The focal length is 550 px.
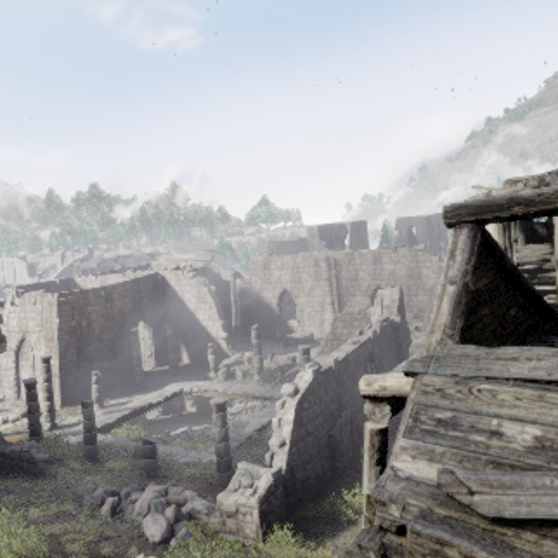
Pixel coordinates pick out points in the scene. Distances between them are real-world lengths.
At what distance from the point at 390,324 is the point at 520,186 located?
9.60 meters

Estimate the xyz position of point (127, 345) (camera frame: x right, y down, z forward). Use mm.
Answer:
(-10806, 4555, 39346)

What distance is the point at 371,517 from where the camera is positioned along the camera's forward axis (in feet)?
20.1

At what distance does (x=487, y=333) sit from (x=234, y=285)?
42.2 meters

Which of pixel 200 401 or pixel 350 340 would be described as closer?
pixel 350 340

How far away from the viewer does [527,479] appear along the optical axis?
5.52m

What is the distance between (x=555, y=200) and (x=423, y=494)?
15.9 feet

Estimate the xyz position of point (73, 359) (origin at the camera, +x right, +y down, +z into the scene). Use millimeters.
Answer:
(-12901, 4901, 34697)

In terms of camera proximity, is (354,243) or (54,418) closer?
(54,418)

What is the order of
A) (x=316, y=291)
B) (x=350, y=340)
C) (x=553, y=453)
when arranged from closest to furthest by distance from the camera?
(x=553, y=453)
(x=350, y=340)
(x=316, y=291)

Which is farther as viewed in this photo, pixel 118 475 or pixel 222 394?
pixel 222 394

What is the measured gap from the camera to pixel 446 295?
8161 millimetres

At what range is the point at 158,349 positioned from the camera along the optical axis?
138 ft

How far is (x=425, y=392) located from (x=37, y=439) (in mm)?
22353

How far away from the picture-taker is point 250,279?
5005 cm

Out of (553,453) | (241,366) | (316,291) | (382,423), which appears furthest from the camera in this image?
(316,291)

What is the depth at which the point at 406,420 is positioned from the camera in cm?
678

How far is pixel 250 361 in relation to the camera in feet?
126

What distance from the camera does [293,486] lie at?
18343 mm

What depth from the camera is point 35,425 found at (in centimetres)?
2529

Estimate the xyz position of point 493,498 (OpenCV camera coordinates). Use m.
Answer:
(1.91, 1.94, 5.48)

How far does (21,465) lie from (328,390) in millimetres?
11927

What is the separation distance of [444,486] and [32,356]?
3461cm
